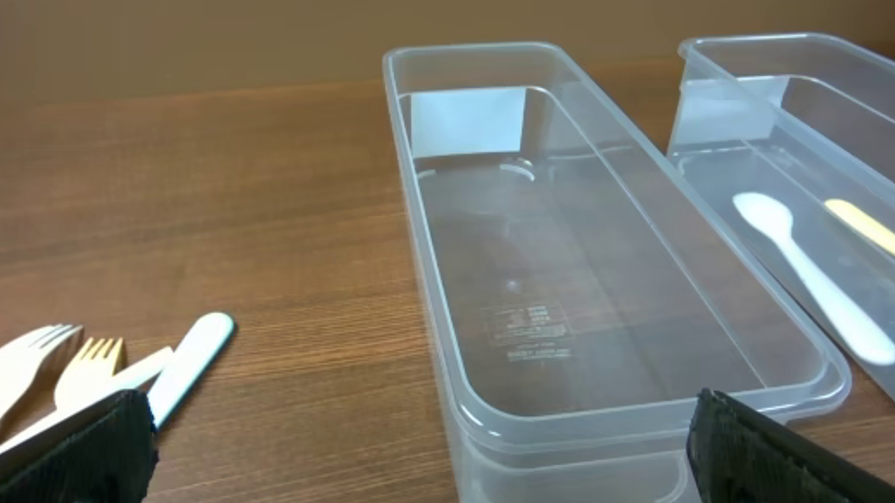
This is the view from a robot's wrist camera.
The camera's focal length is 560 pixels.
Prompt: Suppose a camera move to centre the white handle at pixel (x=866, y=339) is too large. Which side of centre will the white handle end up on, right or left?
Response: Left.

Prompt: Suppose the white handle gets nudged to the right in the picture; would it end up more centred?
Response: No.

